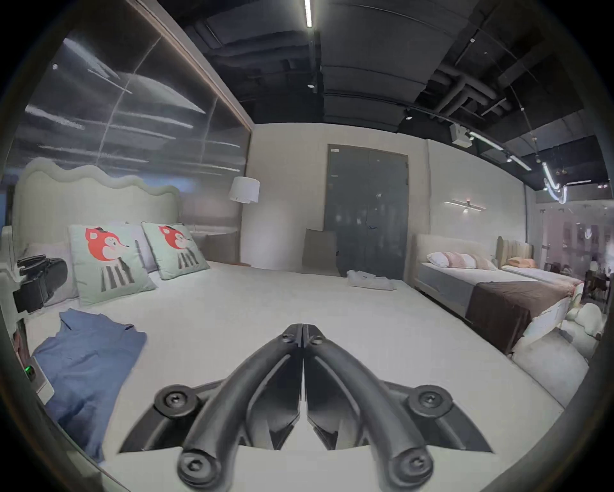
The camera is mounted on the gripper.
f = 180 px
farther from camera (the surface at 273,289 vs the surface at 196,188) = The surface at 196,188.
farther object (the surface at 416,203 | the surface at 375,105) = The surface at 416,203.
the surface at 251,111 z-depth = 2.83 m.
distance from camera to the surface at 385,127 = 2.56 m.
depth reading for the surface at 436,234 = 2.67 m.
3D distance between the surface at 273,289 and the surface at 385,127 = 3.24 m.
